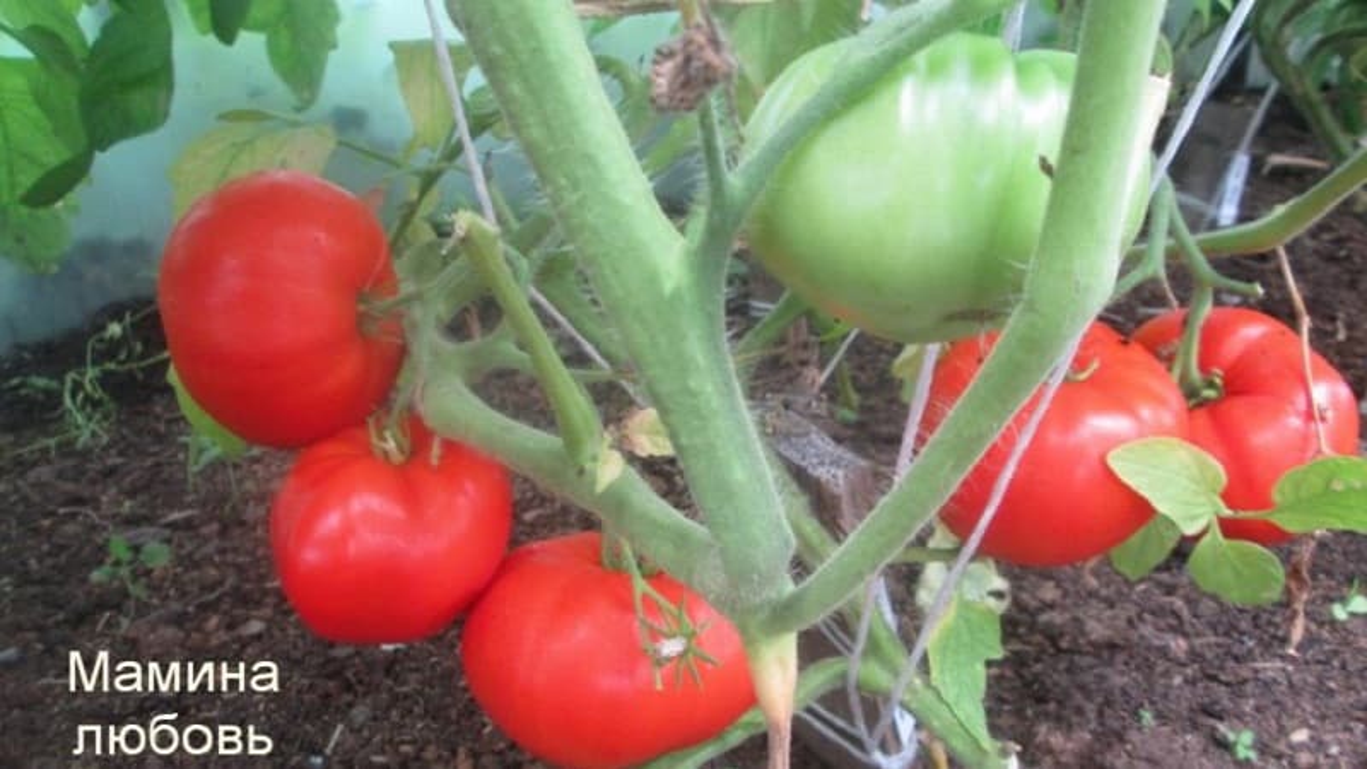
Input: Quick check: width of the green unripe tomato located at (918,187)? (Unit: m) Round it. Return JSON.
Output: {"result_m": 0.10}
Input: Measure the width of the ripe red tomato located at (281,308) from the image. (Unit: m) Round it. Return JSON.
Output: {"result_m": 0.08}
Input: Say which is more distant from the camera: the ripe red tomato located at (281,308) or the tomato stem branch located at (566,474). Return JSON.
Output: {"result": "ripe red tomato"}
